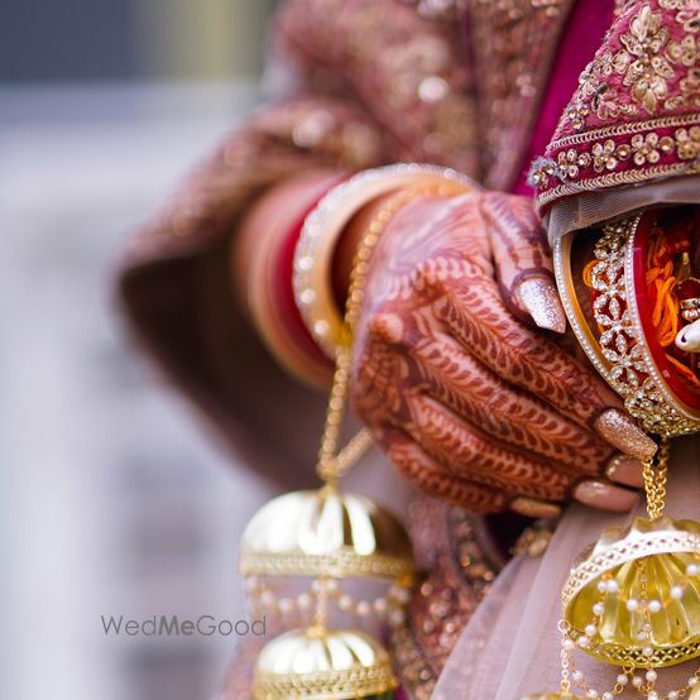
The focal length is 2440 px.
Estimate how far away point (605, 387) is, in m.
0.750
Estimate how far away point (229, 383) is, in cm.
112.4
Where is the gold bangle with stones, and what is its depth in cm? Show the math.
Location: (334, 225)
Endpoints: (298, 307), (413, 164)
Apparent size = sqrt((413 - 298)^2 + (307 - 164)^2) = 184 px
True size ≈ 6.6 cm
Distance = focal length * true size / apparent size = 2440 * 6.6 / 184 = 87.5 cm
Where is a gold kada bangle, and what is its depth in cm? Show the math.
Location: (622, 331)
Endpoints: (571, 236), (665, 437)
Apparent size = sqrt((665 - 571)^2 + (437 - 236)^2) = 222 px
True size ≈ 6.6 cm
Distance = focal length * true size / apparent size = 2440 * 6.6 / 222 = 72.5 cm
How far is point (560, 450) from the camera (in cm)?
76.2
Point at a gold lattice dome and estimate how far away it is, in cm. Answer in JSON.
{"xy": [656, 593], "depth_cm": 74.1}
